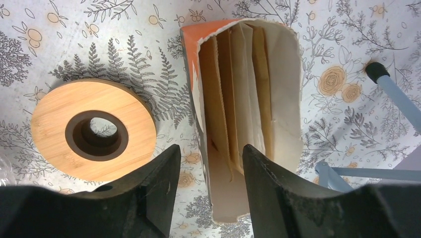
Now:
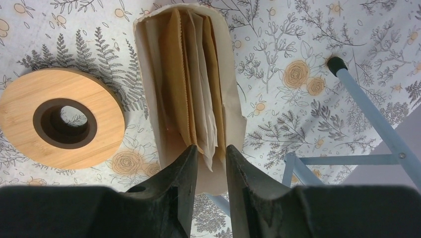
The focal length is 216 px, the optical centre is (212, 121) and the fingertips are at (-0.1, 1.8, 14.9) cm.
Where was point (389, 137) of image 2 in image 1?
out of view
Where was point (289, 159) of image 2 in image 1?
[322, 169]
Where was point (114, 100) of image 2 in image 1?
[146, 112]
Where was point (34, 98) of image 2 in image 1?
[66, 111]
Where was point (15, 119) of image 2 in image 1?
[48, 132]
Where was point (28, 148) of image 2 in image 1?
[59, 161]
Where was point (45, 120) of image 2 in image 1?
[76, 132]
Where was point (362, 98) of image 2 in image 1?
[406, 104]
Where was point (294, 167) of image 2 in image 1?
[328, 178]
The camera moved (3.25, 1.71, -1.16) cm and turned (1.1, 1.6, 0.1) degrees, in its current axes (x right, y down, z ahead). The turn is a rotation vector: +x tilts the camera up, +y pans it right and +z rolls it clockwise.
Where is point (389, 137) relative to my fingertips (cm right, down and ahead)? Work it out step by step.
In image 1: out of view, so can't triangulate
Depth by eye ≈ 20.7 cm
Right of the camera ≈ 17.2 cm
Down from the camera ≈ 1.6 cm
From the fingertips = (right, down, depth) − fingertips = (17.2, 1.6, 20.7) − (-0.1, 1.8, 14.9) = (17.3, -0.2, 5.8) cm
Between the fingers? no
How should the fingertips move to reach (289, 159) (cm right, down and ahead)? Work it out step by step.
In image 1: (322, 169)
Lens distortion: small
Corrected for the turn = (322, 169) rotated by (-1.1, -1.6, -0.1) degrees = (315, 172)
Parallax in x = 315 − 289 = 26 px
Pixels from centre = 315 − 212 = 103 px
Depth = (focal length × move right − pixels from centre × move ahead) ÷ parallax = (216 × 3.25 − 103 × (-1.16)) ÷ 26 = (702 − (-119.48)) ÷ 26 = 821.48 ÷ 26 = 31.6 cm
Right of the camera = (x − centre x) × depth ÷ focal length = (289 − 212) × 31.6 ÷ 216 = 11.3 cm
Down from the camera = (y − centre y) × depth ÷ focal length = (159 − 121) × 31.6 ÷ 216 = 5.6 cm
From the fingertips = (right, down, depth) − fingertips = (11.3, 5.6, 31.6) − (-0.1, 1.8, 14.9) = (11.4, 3.8, 16.7) cm
Between the fingers? no
